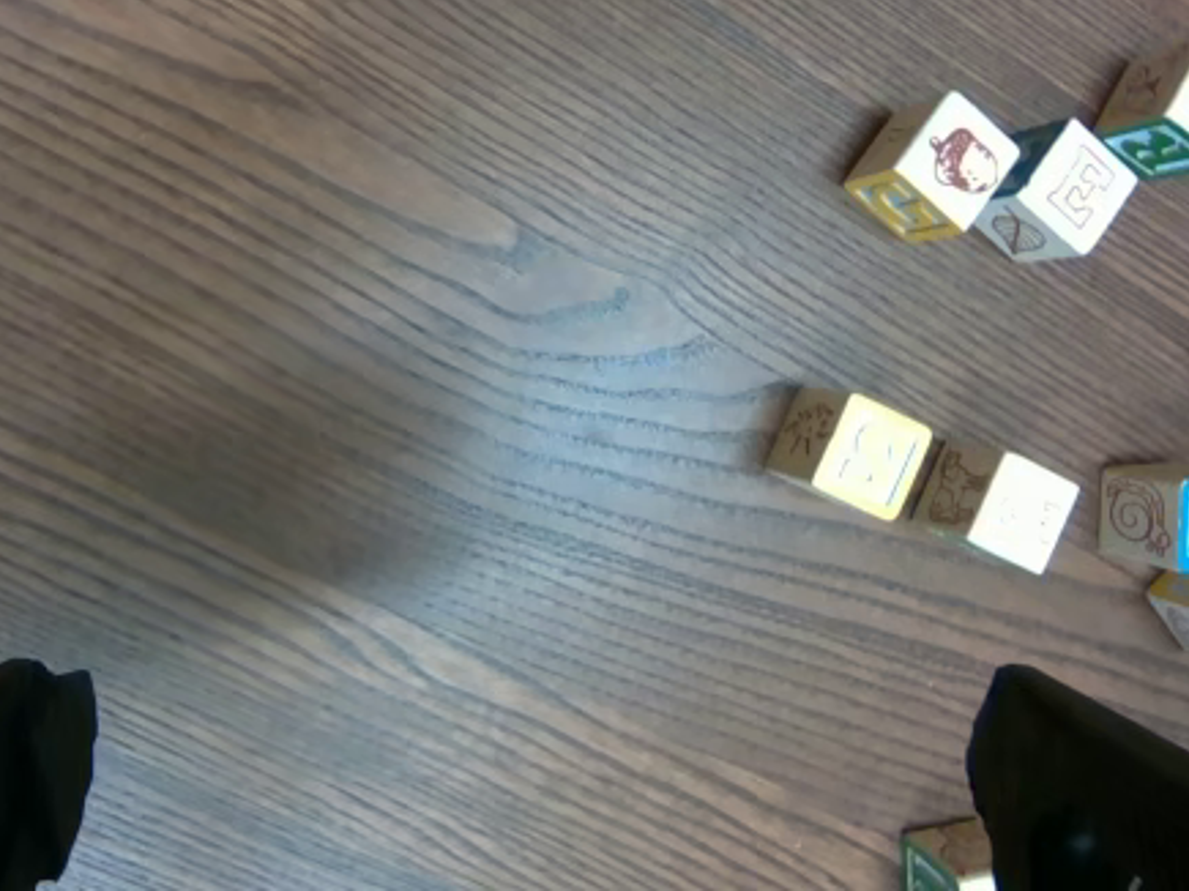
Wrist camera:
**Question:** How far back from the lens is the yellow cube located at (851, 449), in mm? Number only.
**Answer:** 261

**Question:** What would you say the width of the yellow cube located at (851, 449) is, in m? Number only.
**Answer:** 0.041

